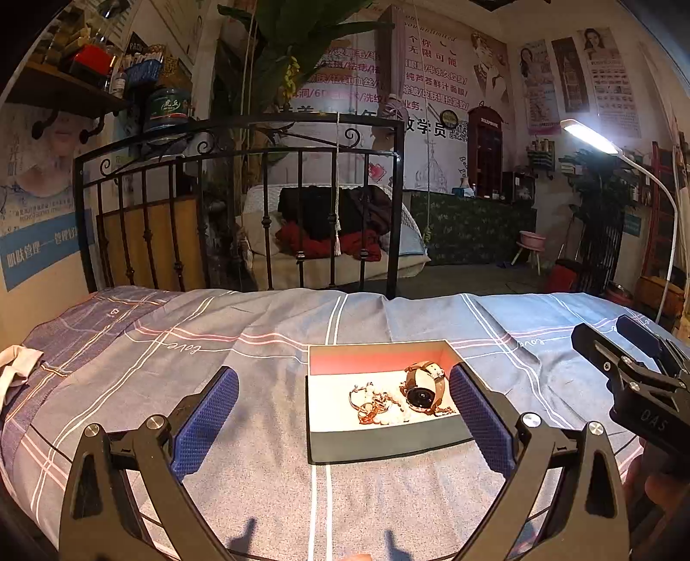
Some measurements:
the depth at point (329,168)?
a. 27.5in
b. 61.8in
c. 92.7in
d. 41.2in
c. 92.7in

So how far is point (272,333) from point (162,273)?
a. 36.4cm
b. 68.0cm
b. 68.0cm

